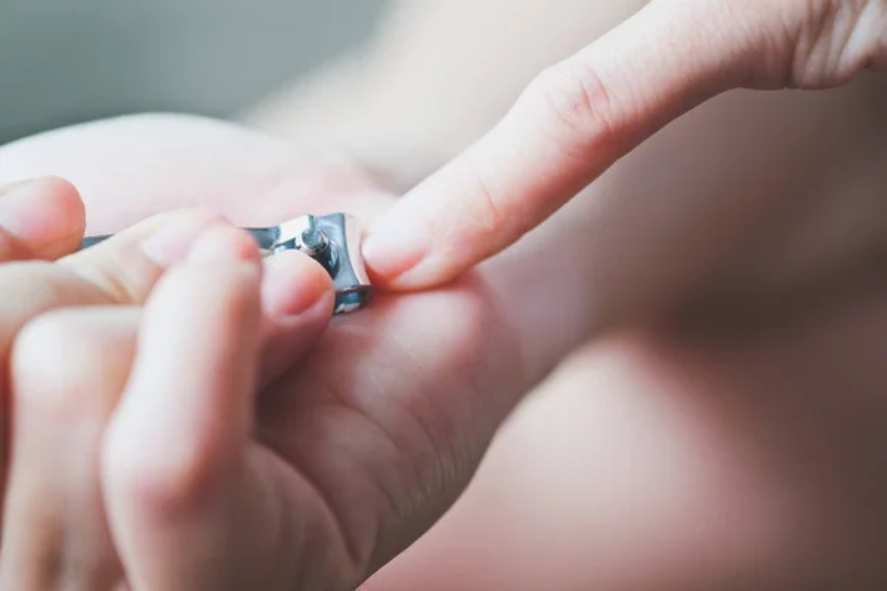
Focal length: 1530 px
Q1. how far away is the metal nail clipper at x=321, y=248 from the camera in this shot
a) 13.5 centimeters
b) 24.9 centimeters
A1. b

